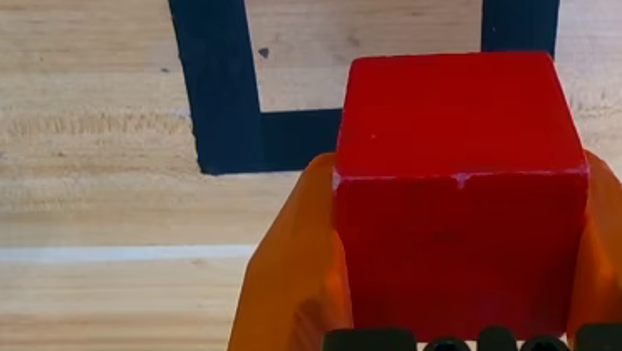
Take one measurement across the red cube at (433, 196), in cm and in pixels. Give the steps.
Actual size ≈ 4.0 cm
Edges: (334, 198), (585, 194)
Size in the image = sqrt((585 - 334)^2 + (198 - 194)^2) = 251 px
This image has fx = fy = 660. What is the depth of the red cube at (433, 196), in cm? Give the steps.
Depth = focal length * actual size / size in the image = 660 * 4.0 / 251 = 10.5 cm
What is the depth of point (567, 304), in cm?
11.9
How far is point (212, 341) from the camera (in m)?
0.231
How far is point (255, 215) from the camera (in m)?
0.205
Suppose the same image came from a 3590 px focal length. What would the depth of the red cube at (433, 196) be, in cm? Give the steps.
Depth = focal length * actual size / size in the image = 3590 * 4.0 / 251 = 57.2 cm
